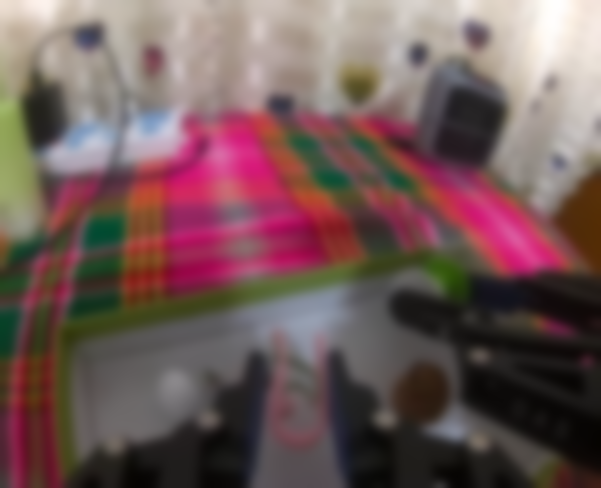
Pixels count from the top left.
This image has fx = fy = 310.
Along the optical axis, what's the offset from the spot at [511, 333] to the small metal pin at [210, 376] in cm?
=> Around 4.4 centimeters deeper.
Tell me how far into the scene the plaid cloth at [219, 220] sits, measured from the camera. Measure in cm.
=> Roughly 21.4 centimeters from the viewpoint.
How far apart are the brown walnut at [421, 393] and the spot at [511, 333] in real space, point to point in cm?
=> Roughly 5.2 centimeters.
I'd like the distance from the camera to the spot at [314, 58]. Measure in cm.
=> Roughly 40.0 centimeters from the viewpoint.
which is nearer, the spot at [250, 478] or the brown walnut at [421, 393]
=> Should be the spot at [250, 478].
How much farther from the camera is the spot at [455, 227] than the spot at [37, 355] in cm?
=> 13.9 centimeters more distance.
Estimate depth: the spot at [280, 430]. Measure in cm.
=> Close to 9.3 centimeters.
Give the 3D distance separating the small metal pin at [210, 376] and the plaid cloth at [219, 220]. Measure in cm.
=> Approximately 11.5 centimeters.
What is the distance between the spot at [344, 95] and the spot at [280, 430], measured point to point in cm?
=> That's roughly 48.6 centimeters.
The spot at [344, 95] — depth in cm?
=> Its depth is about 46.2 centimeters.
